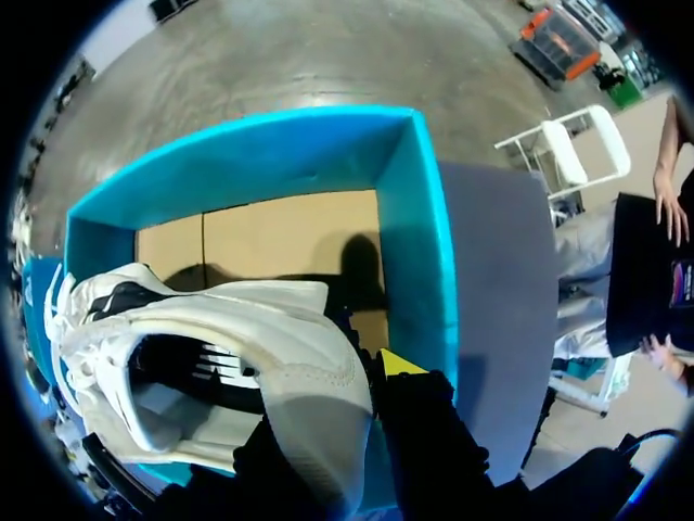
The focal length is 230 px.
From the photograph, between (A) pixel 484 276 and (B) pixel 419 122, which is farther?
(A) pixel 484 276

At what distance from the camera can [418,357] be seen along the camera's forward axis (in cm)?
16.3

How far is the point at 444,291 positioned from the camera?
0.384ft

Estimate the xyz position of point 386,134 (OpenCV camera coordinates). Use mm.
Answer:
(17, -91, 137)

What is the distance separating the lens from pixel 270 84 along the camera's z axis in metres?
1.011

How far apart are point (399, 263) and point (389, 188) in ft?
0.217

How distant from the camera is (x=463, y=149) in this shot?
1141 mm

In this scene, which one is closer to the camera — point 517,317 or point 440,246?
point 440,246

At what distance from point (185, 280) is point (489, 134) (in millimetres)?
1706

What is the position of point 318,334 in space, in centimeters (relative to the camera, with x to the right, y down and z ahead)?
(-1.7, 2.7, 8.7)

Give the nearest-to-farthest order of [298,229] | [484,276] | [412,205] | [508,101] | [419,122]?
1. [419,122]
2. [412,205]
3. [298,229]
4. [484,276]
5. [508,101]

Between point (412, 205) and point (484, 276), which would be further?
point (484, 276)

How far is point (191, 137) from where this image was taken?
3.87 inches

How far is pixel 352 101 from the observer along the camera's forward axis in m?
1.068

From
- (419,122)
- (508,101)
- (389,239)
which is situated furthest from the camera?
(508,101)

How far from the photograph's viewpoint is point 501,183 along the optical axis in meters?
0.281

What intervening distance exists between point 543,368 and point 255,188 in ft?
1.679

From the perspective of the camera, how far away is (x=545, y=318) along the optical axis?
28.6 centimetres

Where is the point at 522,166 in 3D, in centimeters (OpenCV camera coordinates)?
(112.6, -70.6, 120.5)

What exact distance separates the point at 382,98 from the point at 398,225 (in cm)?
133.2

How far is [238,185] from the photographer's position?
17.9 centimetres

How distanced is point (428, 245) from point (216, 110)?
1608 mm

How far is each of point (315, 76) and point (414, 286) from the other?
5.048ft
